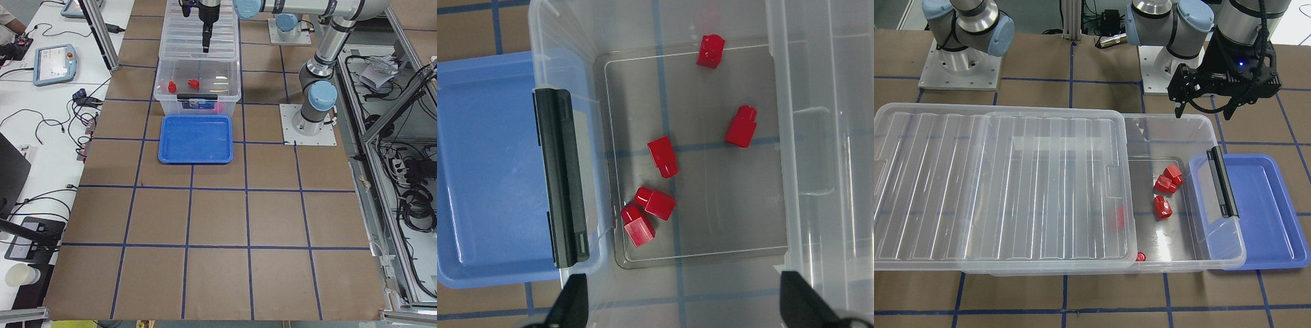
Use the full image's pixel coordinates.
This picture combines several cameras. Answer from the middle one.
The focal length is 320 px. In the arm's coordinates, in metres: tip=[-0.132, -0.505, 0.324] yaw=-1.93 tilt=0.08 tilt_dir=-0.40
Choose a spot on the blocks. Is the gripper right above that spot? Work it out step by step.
Blocks: at (662, 156)
Going straight down, the gripper lands at: (666, 200)
Error right in the picture: about -0.005 m
Error up in the picture: about 0.062 m
Picture right, in the arm's axes = (cos(yaw), sin(yaw)) = (cos(-1.93), sin(-1.93)) = (-0.352, -0.936)
Picture up, in the arm's axes = (-sin(yaw), cos(yaw)) = (0.936, -0.352)
Move = error right * picture right + error up * picture up = -0.005 * (-0.352, -0.936) + 0.062 * (0.936, -0.352) = (0.060, -0.017) m
Goal = tip + move = (-0.132, -0.505) + (0.060, -0.017) = (-0.072, -0.522) m
Distance to move = sqrt(0.060^2 + (-0.017)^2) = 0.062 m
Lined up (within 0.02 m)? 0.062 >= 0.02, so no
